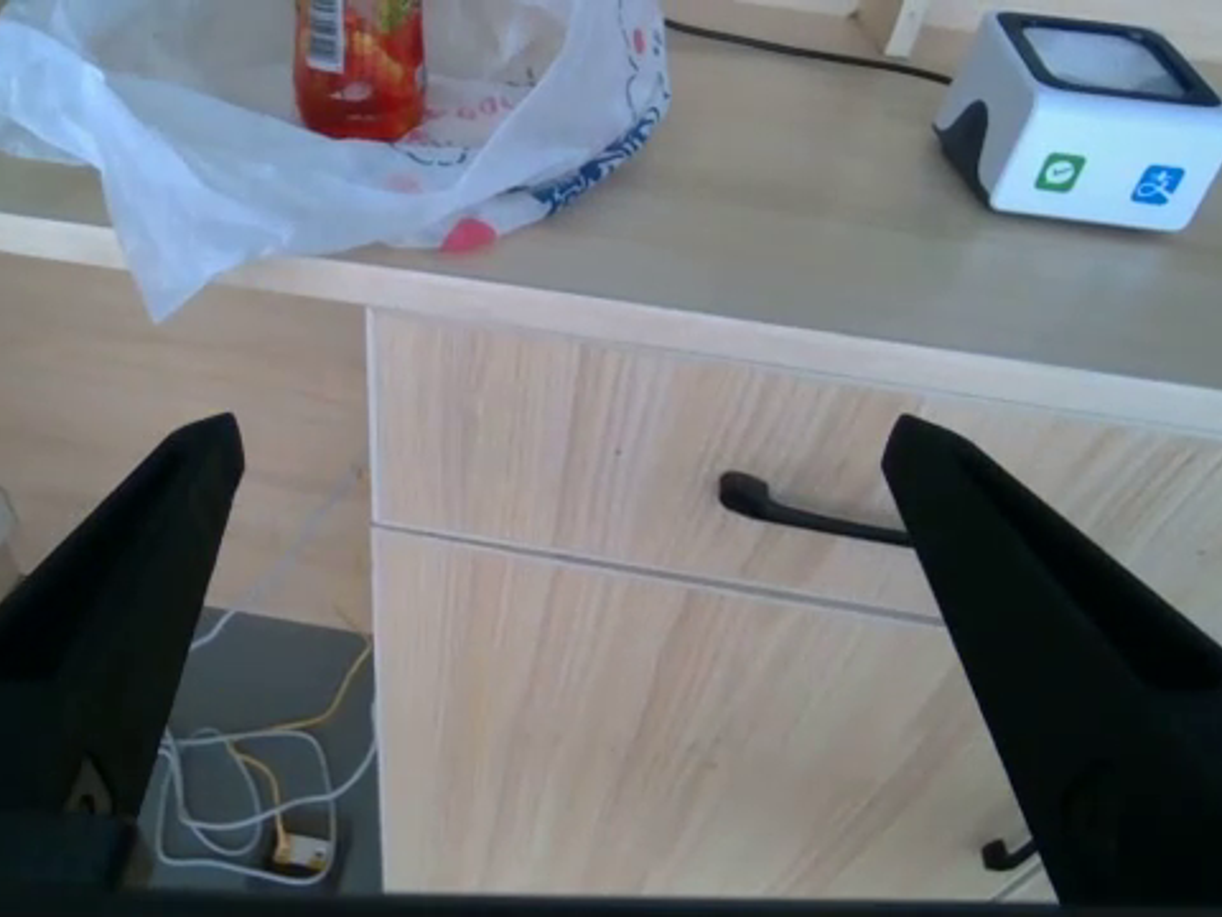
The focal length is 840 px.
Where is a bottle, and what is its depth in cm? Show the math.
Pixel: (360, 36)
Endpoints: (296, 71), (423, 71)
Apparent span = 423 - 296 = 127 px
Real span ≈ 5.9 cm
Depth = focal length × real span / apparent span = 840 × 5.9 / 127 = 39.0 cm
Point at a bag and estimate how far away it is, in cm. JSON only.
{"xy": [133, 87], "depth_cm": 25.9}
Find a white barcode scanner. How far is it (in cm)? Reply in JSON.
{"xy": [1083, 126], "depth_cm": 37.9}
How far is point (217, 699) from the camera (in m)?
1.169
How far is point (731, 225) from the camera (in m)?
0.371
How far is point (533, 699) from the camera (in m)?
0.503
